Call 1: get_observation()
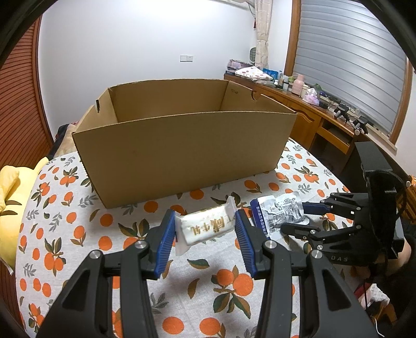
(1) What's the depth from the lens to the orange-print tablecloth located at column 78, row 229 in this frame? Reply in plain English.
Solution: The camera is 158 mm from the orange-print tablecloth located at column 78, row 229.
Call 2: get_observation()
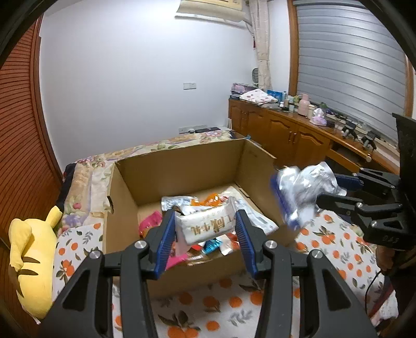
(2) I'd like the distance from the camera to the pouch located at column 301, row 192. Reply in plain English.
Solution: It's roughly 138 mm from the lens.
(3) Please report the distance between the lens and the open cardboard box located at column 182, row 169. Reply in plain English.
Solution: Somewhere near 349 mm.
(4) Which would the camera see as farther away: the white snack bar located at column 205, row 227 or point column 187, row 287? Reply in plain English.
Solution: Point column 187, row 287 is farther.
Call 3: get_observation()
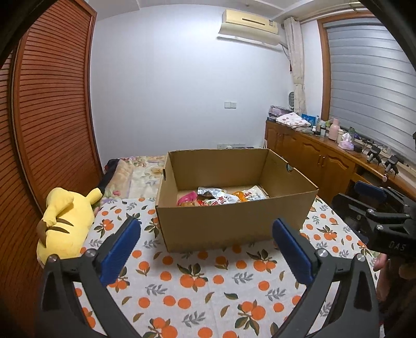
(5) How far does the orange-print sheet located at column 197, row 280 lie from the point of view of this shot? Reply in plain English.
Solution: The depth is 229 mm.
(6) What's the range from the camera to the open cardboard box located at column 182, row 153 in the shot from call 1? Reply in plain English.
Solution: Its depth is about 181 mm.
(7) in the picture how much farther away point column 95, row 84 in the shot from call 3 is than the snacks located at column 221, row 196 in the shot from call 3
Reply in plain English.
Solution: Point column 95, row 84 in the shot from call 3 is farther by 1101 mm.
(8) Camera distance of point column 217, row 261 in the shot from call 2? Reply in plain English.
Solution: It's about 141 mm away.
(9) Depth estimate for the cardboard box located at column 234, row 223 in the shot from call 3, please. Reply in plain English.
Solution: 257 mm from the camera.
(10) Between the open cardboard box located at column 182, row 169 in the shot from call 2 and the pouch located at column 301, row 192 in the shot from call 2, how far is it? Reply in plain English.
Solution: About 260 mm apart.
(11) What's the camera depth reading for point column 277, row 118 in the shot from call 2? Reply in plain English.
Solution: Around 1461 mm.
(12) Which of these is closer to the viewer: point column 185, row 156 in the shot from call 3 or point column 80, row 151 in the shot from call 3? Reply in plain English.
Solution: Closer: point column 185, row 156 in the shot from call 3
